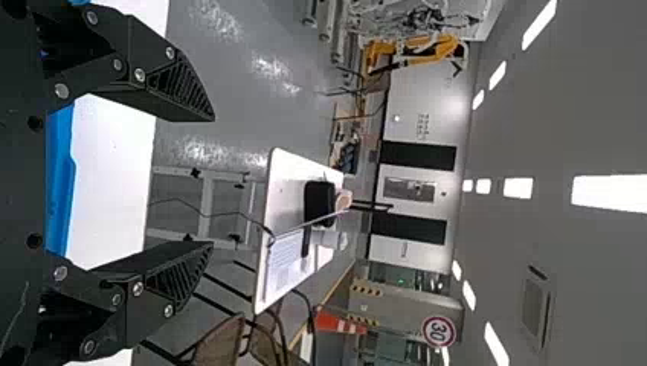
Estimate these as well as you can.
Question: closest to cam between the spot at pixel (565, 261) and the spot at pixel (176, 139)?
A. the spot at pixel (176, 139) B. the spot at pixel (565, 261)
Answer: A.

Question: What's the camera depth reading for the spot at pixel (296, 78)?
A. 3.21 m B. 1.87 m
Answer: A.

Question: The spot at pixel (217, 258) is how far from the camera?
A. 2.19 m B. 21.65 m C. 10.09 m D. 4.70 m
Answer: A.

Question: Camera-to-spot at pixel (345, 54) range?
A. 1.08 m B. 9.68 m C. 2.24 m D. 4.66 m
Answer: D.

Question: Estimate the true distance between the spot at pixel (176, 139) and the spot at pixel (212, 321).
A. 1.27 m B. 0.32 m C. 0.64 m D. 0.16 m
Answer: A.

